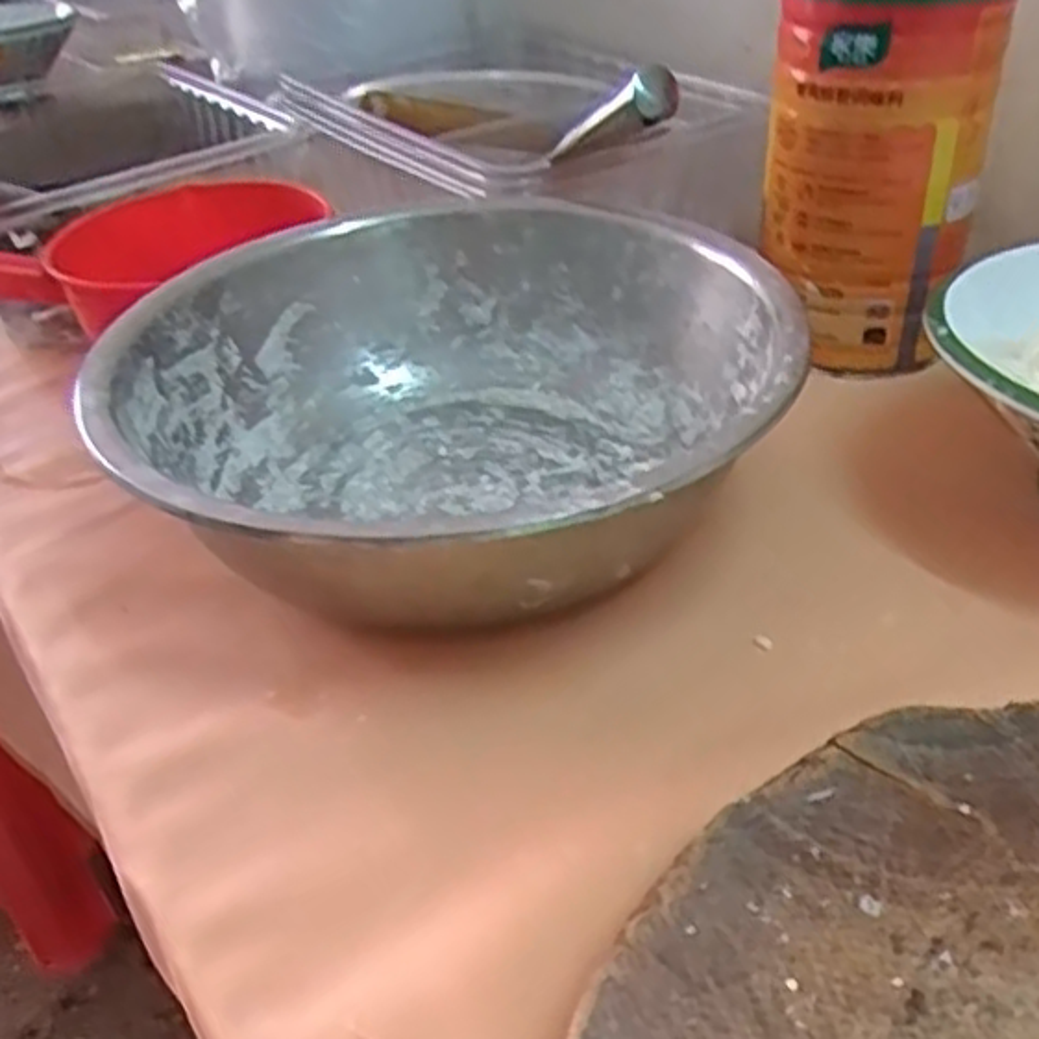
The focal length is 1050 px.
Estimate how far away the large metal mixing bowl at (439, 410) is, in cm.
53.6
